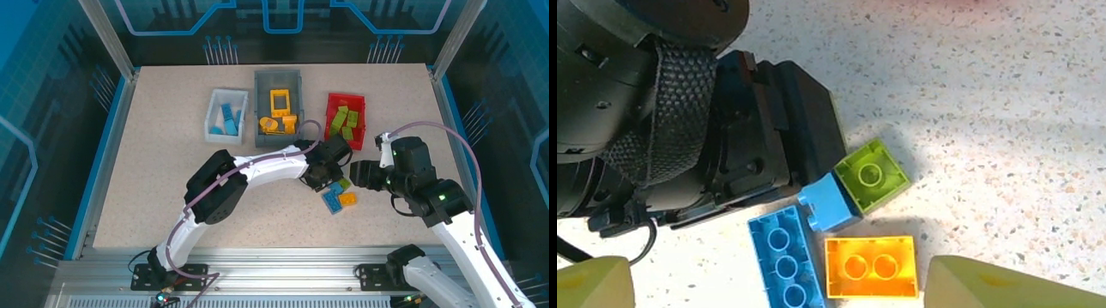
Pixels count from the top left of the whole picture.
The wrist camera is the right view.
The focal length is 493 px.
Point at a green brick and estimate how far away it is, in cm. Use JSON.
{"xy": [873, 175], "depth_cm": 28.0}
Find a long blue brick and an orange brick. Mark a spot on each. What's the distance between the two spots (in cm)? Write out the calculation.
Long blue brick: at (790, 267), depth ≈ 28.2 cm
Orange brick: at (869, 267), depth ≈ 26.6 cm
Difference across the image ≈ 4.3 cm
Depth difference = 28.2 - 26.6 = 1.6 cm
Distance = √(difference across the image² + depth difference²) = √(4.3² + 1.6²) = 4.6 cm
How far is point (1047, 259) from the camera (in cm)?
25.6
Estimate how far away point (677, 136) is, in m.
0.130
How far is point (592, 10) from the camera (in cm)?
9.3
